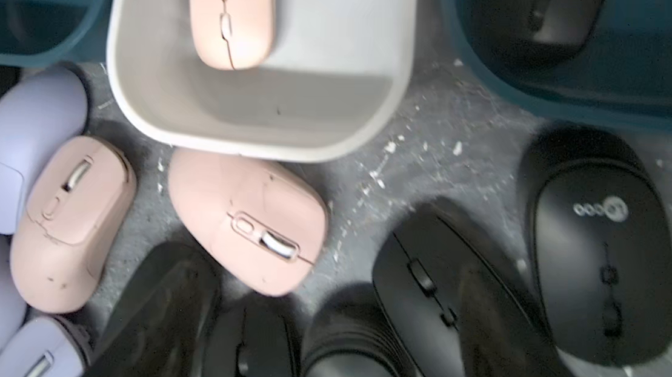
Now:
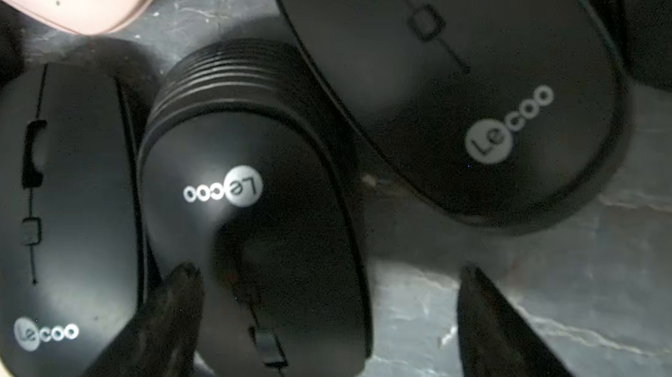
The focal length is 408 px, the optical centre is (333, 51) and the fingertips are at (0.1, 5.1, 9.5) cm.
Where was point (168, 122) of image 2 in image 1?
[320, 355]
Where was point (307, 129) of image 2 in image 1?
[392, 367]
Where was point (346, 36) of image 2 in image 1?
[410, 316]
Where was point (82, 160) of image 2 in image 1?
[266, 368]
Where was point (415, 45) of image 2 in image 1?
[444, 328]
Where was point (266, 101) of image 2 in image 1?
[371, 349]
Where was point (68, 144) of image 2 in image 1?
[258, 358]
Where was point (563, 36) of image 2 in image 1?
[518, 331]
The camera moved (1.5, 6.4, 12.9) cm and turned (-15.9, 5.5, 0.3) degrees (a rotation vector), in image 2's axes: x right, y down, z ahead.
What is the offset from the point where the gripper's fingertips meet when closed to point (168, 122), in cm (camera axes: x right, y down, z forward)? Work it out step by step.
Same point in image 1: (320, 355)
Lens distortion: small
Corrected for the turn = (320, 355) rotated by (15.9, -5.5, -0.3) degrees = (286, 207)
Parallax in x = 286 - 168 = 118 px
Pixels from centre = 286 - 333 = -47 px
Depth = (focal length * move right - pixels from centre * move ahead) / parallax = (408 * 1.5 - (-47) * 12.9) / 118 = (612 - (-606.3)) / 118 = 1218.3 / 118 = 10.3 cm
Right of the camera = (x - centre x) * depth / focal length = (168 - 333) * 10.3 / 408 = -4.2 cm
Down from the camera = (y - centre y) * depth / focal length = (122 - 51) * 10.3 / 408 = 1.8 cm
From the fingertips = (right, down, depth) - fingertips = (-4.2, 1.8, 10.3) - (0.1, 5.1, 9.5) = (-4.3, -3.3, 0.8) cm
Between the fingers? no
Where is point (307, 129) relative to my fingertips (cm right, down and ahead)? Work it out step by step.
Same point in image 1: (392, 367)
Lens distortion: small, but non-square pixels can throw off triangulation
Depth by eye: about 10.1 cm
Right of the camera = (x - centre x) * depth / focal length = (307 - 333) * 10.1 / 408 = -0.6 cm
Down from the camera = (y - centre y) * depth / focal length = (129 - 51) * 10.1 / 408 = 1.9 cm
From the fingertips = (right, down, depth) - fingertips = (-0.6, 1.9, 10.1) - (0.1, 5.1, 9.5) = (-0.7, -3.2, 0.6) cm
Between the fingers? no
